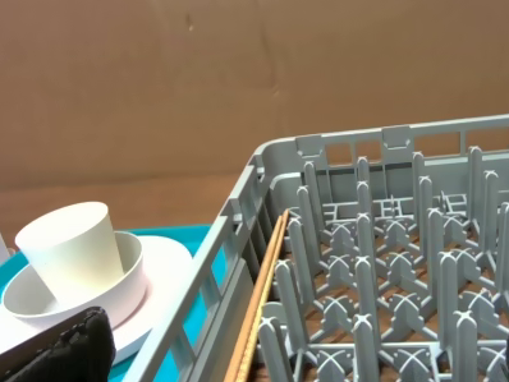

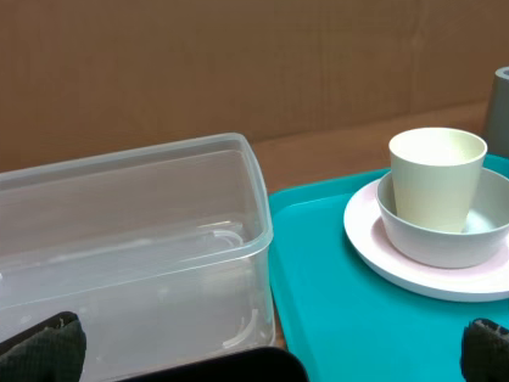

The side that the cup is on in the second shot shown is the right.
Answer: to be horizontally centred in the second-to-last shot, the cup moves right.
